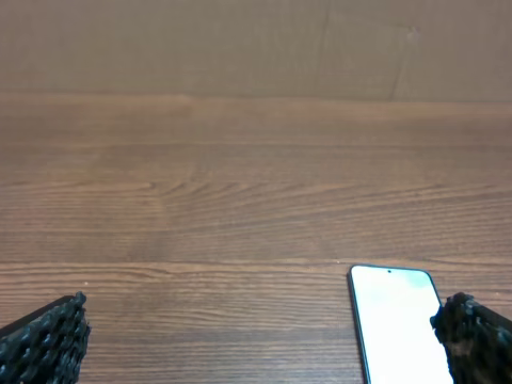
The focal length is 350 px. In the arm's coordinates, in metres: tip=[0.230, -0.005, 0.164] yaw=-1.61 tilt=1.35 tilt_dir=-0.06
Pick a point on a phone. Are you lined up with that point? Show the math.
Phone: pixel (395, 298)
Spot straight below the gripper: below the picture
Gap right in the picture ~ 0.138 m
Gap up in the picture ~ 0.127 m
Picture right, in the arm's axes = (cos(yaw), sin(yaw)) = (cos(-1.61), sin(-1.61)) = (-0.039, -0.999)
Picture up, in the arm's axes = (-sin(yaw), cos(yaw)) = (0.999, -0.039)
Move = gap right * picture right + gap up * picture up = 0.138 * (-0.039, -0.999) + 0.127 * (0.999, -0.039) = (0.121, -0.143) m
Goal = tip + move = (0.230, -0.005) + (0.121, -0.143) = (0.351, -0.148) m
Length of the move = sqrt(0.121**2 + (-0.143)**2) = 0.187 m
Lined up (within 0.02 m)? 0.187 >= 0.02, so no
